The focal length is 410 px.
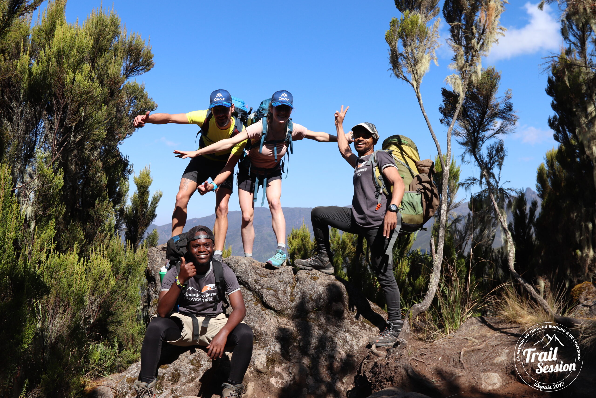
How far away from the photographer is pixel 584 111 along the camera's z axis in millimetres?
6477

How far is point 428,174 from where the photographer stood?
4582mm

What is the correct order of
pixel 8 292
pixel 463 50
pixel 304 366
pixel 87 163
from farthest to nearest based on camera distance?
pixel 87 163
pixel 463 50
pixel 304 366
pixel 8 292

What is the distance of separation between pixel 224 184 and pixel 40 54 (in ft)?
14.3

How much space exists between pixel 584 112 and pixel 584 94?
28 cm

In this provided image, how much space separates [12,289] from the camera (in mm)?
3568

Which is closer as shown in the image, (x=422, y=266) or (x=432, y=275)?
(x=432, y=275)

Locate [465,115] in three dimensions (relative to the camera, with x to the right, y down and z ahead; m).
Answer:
(2.64, -1.31, 6.43)

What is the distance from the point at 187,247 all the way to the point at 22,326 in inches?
59.8

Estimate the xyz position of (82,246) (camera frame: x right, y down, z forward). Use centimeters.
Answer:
(-406, 90, 770)

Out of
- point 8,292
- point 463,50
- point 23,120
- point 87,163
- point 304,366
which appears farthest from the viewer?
point 87,163

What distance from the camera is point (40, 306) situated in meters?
4.75

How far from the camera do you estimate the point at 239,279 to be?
5.00 metres

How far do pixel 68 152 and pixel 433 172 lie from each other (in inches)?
242

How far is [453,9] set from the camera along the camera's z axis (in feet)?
18.7

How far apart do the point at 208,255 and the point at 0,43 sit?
469cm

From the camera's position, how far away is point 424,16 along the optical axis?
548 centimetres

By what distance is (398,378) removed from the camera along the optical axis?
12.5 feet

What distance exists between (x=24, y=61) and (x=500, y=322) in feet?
26.7

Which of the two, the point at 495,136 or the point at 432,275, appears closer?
the point at 432,275

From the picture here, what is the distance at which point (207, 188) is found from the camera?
4.52 m

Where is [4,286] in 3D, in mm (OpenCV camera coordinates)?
(-2535, 757, 3521)

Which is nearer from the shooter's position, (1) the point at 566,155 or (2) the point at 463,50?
(2) the point at 463,50
